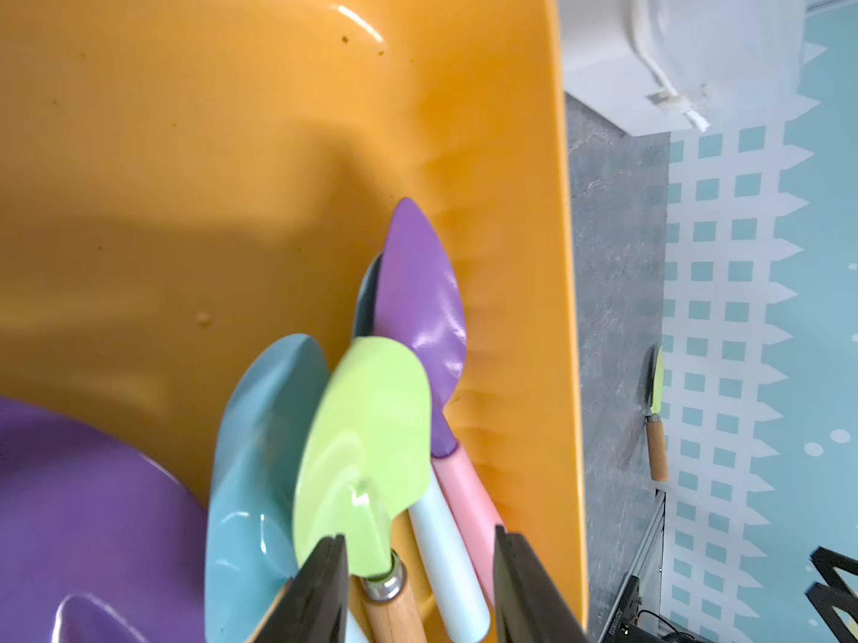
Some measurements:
jaw tips to the purple shovel seen at (419, 315) forward along the gripper's pointing direction (mm): 83
the purple shovel seen at (419, 315) vert. offset from the gripper axis, wrist cam (mm; positive means up): +22
